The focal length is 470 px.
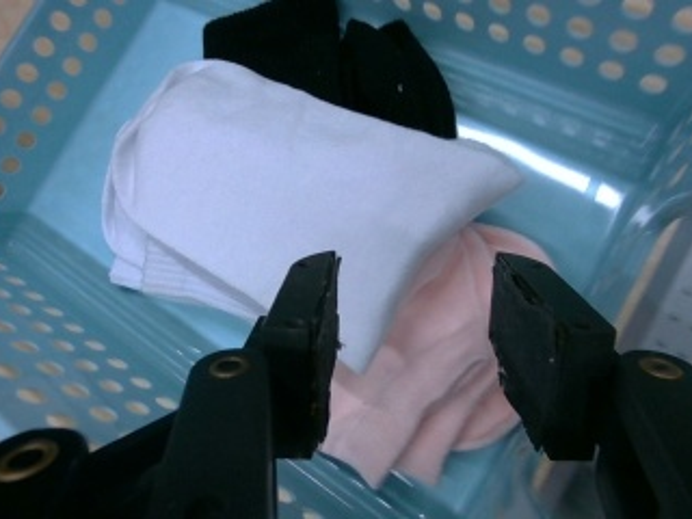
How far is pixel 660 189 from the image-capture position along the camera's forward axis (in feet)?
0.459

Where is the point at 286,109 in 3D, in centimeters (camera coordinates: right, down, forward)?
(-2.3, -5.9, 18.4)

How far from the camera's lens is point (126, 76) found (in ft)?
0.874

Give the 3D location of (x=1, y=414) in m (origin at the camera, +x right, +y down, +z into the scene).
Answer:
(-0.098, 0.044, 0.139)

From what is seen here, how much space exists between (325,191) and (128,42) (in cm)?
17.8

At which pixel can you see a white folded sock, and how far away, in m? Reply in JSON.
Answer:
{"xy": [284, 204], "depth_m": 0.175}

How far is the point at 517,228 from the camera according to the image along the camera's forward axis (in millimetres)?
184

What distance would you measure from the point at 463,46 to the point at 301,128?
0.271 ft

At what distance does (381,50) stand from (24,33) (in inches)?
6.77

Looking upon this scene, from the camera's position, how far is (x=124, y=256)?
0.224 meters

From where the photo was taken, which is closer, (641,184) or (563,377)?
(563,377)

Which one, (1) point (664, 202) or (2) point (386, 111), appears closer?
(1) point (664, 202)

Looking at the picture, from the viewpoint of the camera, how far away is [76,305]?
239mm

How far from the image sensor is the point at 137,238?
0.219 metres

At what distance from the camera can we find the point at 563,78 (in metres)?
0.181

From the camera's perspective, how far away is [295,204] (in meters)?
0.174

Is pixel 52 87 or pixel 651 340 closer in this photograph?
pixel 651 340
